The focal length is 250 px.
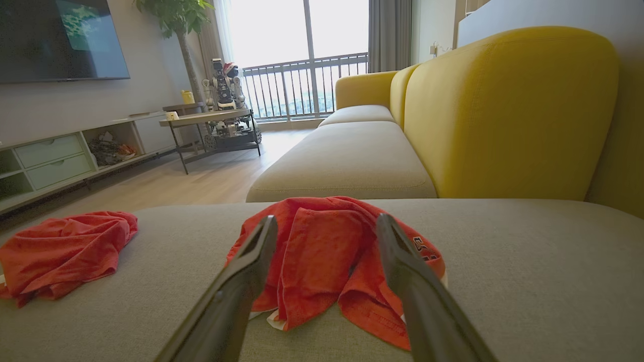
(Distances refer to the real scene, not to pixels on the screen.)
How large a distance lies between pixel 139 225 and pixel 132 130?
94.98 inches

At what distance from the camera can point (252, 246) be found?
0.09 meters

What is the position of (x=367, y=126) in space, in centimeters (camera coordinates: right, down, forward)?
(26.0, -30.8, 144.9)

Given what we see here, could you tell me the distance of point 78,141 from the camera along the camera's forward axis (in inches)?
74.39

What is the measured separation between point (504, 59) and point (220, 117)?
2.15m

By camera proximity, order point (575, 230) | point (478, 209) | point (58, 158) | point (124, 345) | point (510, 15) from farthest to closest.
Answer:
point (58, 158)
point (510, 15)
point (478, 209)
point (575, 230)
point (124, 345)

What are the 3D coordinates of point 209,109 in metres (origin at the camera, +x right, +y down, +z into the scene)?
(-1.345, -0.857, 3.057)

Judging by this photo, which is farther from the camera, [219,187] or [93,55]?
[93,55]

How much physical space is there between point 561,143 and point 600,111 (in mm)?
88

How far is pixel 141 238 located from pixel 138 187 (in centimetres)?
197.8

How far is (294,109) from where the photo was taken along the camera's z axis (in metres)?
4.25

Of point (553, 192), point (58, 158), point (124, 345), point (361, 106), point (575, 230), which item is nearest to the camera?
point (124, 345)

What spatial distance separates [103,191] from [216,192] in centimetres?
112.7

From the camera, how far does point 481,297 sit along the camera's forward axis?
9.50 inches

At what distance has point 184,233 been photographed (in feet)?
1.44

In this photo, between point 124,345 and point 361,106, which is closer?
point 124,345

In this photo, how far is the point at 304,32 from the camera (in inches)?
151.76

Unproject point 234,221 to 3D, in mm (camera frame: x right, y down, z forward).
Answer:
(-164, 76, 464)

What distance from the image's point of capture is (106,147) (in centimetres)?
228.9

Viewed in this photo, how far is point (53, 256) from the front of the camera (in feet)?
1.09

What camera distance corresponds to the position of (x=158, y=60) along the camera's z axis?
311.3 cm

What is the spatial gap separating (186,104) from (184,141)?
0.45 meters
